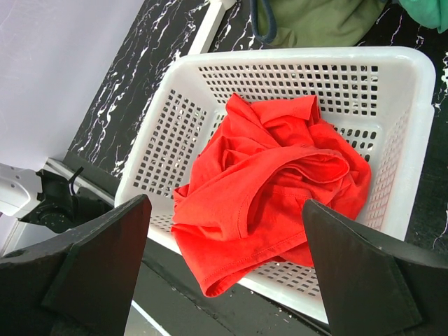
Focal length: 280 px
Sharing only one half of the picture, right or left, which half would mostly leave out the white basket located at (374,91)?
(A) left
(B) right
A
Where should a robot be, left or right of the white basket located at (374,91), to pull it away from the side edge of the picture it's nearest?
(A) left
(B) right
A
